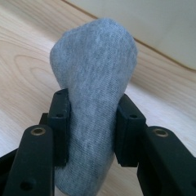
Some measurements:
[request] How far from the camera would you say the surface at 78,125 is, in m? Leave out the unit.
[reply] 0.082
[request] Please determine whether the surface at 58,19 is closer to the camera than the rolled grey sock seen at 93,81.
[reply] no
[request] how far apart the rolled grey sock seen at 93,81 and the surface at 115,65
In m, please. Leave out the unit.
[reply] 0.013
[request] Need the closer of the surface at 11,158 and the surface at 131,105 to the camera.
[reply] surface at 11,158
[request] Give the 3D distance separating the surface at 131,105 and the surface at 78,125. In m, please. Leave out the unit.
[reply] 0.027
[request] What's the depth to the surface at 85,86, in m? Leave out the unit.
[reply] 0.084
